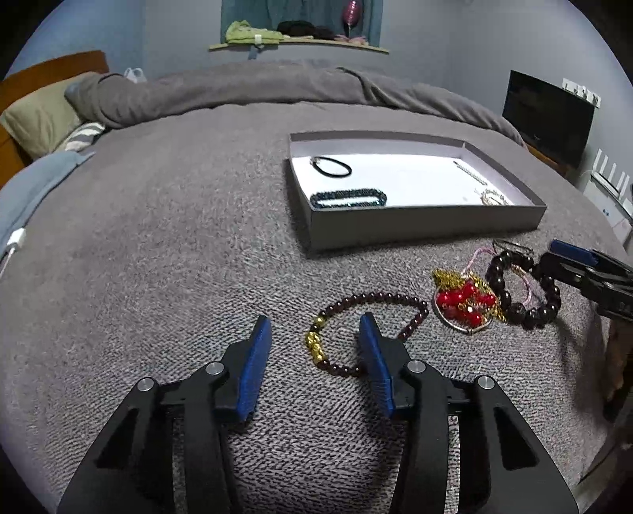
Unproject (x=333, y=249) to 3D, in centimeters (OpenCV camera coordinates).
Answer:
(1.2, -0.9, 17.5)

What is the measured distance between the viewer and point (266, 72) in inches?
23.33

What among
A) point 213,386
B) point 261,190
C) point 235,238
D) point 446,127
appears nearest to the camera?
point 213,386

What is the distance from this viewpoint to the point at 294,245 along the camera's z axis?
178mm

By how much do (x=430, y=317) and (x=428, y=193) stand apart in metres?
0.164

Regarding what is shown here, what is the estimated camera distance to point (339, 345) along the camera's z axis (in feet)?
0.385

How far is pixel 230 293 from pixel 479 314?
15.4 centimetres

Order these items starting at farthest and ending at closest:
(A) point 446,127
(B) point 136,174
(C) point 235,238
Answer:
(A) point 446,127
(B) point 136,174
(C) point 235,238

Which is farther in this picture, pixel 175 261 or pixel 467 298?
pixel 175 261

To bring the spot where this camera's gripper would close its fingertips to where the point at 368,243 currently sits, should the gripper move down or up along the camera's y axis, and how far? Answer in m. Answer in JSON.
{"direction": "up", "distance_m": 0.048}

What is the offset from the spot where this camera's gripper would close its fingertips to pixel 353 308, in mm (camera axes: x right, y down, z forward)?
(22, -8, 7)

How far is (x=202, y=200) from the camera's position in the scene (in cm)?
22.0

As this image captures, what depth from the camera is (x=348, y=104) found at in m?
0.605

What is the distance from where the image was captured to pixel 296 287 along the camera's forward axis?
14.8 centimetres

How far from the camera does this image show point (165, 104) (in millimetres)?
548

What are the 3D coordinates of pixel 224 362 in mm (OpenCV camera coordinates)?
(-34, 37, 80)

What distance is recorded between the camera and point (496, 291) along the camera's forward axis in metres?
0.136

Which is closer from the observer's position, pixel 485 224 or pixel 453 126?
pixel 485 224

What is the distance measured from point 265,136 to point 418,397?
0.409 m

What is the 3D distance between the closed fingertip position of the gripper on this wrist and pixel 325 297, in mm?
19

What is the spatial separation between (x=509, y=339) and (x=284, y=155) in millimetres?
314

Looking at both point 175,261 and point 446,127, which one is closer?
point 175,261

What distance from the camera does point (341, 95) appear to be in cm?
60.1

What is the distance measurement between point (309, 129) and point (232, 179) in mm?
221

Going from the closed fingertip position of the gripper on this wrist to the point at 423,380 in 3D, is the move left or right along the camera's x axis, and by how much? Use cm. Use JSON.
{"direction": "right", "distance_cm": 3.5}

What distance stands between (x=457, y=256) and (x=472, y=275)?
0.031m

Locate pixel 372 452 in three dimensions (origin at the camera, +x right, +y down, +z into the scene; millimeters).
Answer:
(23, 79, 76)
